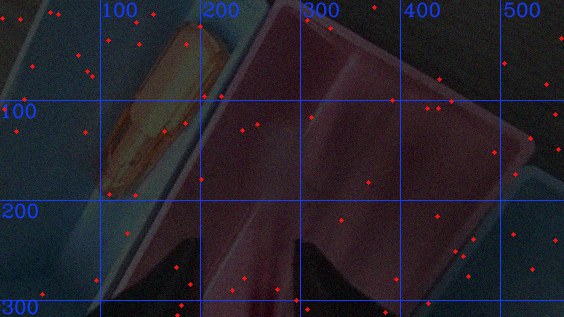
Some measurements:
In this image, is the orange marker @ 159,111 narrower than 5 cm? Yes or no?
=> yes
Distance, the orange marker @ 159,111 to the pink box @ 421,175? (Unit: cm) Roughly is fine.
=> ~11 cm
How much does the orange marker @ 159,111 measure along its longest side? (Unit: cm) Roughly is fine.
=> ~9 cm
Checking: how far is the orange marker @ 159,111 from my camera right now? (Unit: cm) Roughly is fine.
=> ~22 cm
